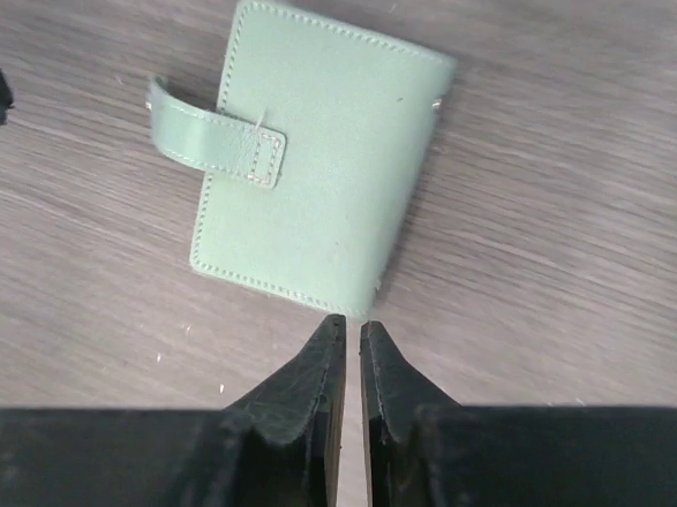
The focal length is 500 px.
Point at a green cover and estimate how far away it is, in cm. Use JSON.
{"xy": [332, 89], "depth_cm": 17.7}
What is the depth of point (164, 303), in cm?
23.3
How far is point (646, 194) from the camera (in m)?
0.18
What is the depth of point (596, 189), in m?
0.18
